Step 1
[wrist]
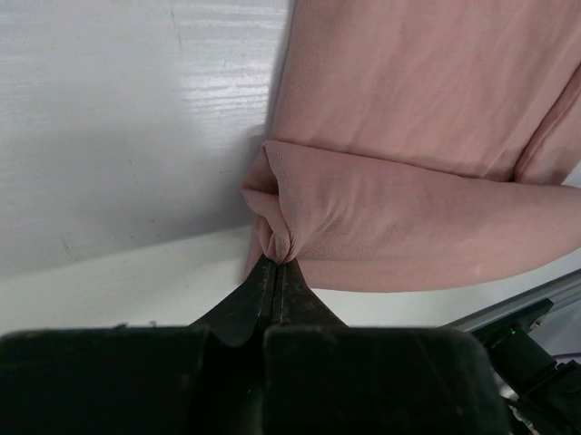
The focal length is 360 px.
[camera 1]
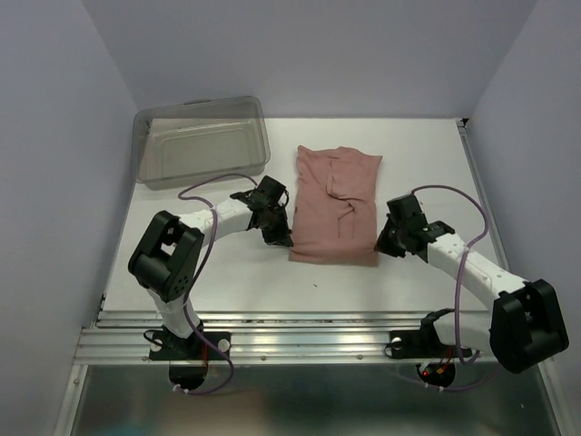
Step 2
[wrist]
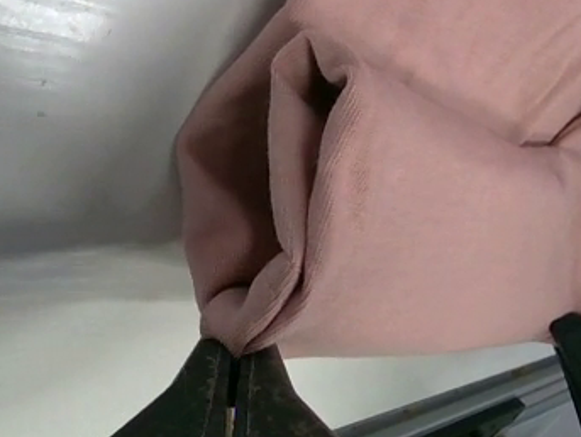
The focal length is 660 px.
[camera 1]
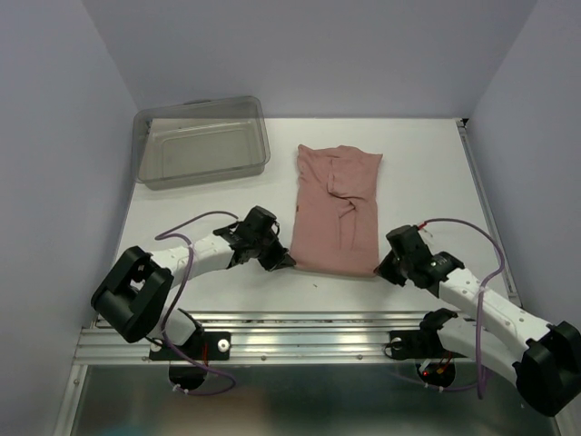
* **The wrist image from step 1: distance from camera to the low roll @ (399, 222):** 170 mm.
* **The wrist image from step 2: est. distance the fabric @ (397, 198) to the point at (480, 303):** 90 mm.
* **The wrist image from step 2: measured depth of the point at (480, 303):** 235 mm.
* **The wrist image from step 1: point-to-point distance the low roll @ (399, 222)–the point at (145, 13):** 131 mm.
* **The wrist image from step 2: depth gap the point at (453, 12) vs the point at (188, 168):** 26 mm.
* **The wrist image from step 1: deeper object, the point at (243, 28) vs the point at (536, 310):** The point at (536, 310).
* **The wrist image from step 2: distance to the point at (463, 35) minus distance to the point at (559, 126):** -70 mm.
